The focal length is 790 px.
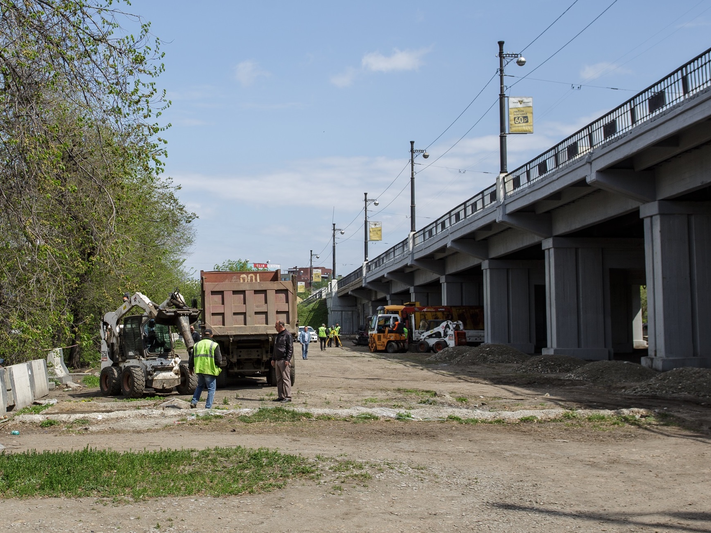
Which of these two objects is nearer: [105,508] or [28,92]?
[105,508]

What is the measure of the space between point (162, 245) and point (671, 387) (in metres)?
26.1

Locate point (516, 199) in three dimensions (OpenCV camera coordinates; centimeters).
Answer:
(726, -303, 3520)

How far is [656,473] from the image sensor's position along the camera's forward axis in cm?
973

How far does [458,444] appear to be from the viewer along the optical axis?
12.1 meters

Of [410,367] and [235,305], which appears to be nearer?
[235,305]

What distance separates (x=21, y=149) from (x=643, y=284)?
179 ft

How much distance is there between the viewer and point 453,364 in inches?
1419

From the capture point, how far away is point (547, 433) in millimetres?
13277

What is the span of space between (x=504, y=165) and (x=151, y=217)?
56.4 feet

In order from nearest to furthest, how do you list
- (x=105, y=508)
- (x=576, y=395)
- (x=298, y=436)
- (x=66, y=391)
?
(x=105, y=508), (x=298, y=436), (x=576, y=395), (x=66, y=391)

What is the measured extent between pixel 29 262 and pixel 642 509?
8.60 m

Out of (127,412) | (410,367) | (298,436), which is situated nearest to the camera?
(298,436)

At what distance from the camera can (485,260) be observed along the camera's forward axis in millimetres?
46285

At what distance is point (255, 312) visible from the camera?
68.3 feet

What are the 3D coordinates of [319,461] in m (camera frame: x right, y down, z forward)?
(-0.46, 2.56, 10.37)

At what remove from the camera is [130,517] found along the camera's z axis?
7.63m

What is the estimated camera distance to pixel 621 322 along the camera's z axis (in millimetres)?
50385

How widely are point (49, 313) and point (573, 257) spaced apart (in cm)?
2759

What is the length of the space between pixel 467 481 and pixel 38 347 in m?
8.66

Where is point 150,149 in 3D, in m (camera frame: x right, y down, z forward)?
(-3.24, -1.85, 12.66)

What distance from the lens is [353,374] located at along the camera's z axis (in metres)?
29.4

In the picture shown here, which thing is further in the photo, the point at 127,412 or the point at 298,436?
the point at 127,412
